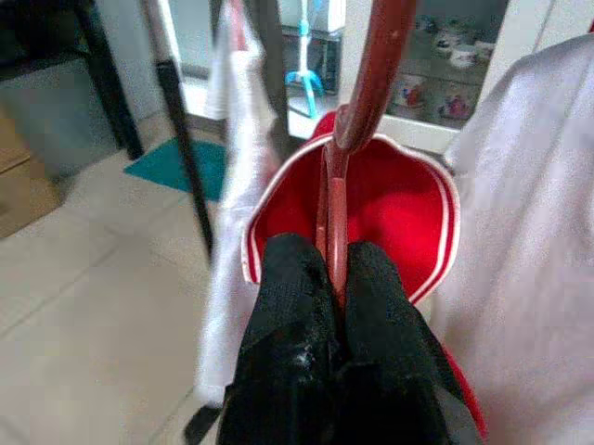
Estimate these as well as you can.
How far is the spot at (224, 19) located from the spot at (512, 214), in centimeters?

about 34.8 cm

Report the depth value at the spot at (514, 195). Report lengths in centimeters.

about 34.6 cm

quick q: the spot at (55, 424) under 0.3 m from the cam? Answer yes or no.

no

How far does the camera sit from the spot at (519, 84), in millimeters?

about 329 mm

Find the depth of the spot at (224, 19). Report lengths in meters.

about 0.394 m

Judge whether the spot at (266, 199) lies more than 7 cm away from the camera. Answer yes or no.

yes

